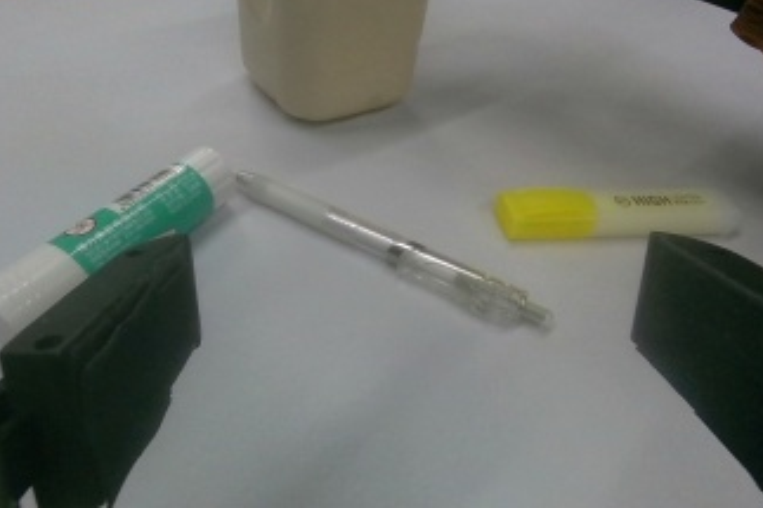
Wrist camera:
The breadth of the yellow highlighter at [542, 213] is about 2 centimeters.
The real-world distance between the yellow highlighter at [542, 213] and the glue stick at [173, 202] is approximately 15 centimeters.
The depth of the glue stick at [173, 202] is 19 centimeters.
